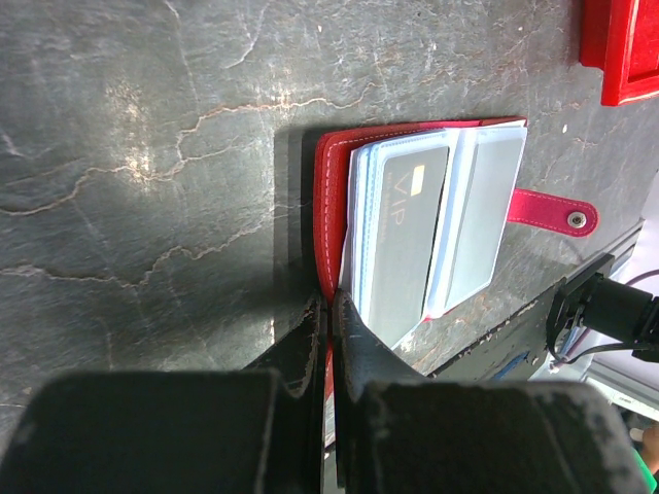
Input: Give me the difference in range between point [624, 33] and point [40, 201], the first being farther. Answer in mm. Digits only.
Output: 131
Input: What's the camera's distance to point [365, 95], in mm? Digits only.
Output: 137
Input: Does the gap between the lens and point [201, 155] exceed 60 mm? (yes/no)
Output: yes
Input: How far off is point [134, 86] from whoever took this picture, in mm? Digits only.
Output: 88
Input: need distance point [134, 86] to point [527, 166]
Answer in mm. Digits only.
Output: 235
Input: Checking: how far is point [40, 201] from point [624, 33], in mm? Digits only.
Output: 274
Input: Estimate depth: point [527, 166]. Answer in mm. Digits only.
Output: 254
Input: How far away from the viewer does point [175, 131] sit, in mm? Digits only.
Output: 97
